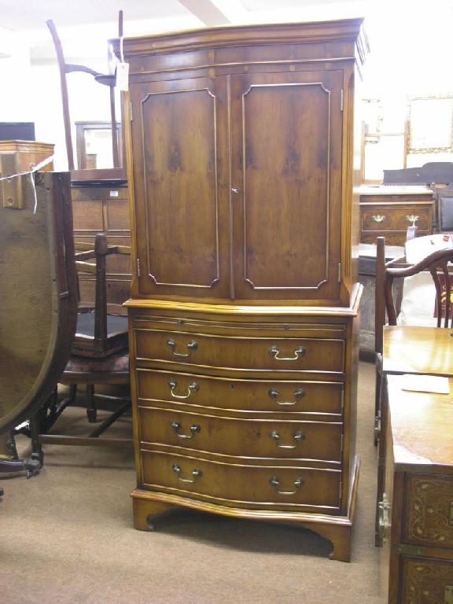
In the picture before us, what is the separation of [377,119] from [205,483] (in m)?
7.83

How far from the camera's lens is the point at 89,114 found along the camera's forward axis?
9.26 meters

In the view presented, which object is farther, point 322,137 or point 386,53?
point 386,53

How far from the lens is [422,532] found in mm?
1293

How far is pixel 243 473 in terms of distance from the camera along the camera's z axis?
7.04ft

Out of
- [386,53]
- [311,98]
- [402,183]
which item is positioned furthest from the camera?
[386,53]

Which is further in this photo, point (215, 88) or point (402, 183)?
point (402, 183)

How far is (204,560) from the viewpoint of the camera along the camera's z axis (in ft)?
7.04

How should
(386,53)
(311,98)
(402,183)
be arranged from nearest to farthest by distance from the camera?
1. (311,98)
2. (402,183)
3. (386,53)

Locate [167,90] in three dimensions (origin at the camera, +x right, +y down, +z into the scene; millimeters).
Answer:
(-198, -704, 1980)

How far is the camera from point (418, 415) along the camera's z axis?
1.49 metres

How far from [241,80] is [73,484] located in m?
1.89

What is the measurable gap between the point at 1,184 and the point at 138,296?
2.02 feet

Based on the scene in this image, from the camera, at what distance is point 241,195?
197 centimetres

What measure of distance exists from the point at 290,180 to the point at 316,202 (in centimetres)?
11

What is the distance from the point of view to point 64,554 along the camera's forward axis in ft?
7.16

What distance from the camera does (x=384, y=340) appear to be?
86.5 inches

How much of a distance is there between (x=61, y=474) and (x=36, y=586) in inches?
32.0

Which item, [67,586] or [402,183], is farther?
[402,183]

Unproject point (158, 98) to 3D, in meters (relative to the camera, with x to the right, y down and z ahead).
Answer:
(-0.23, -0.69, 2.00)

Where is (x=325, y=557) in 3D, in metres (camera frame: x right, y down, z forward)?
(0.36, 0.93, 2.15)

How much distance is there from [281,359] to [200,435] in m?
0.43

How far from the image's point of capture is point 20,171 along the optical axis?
6.97 ft
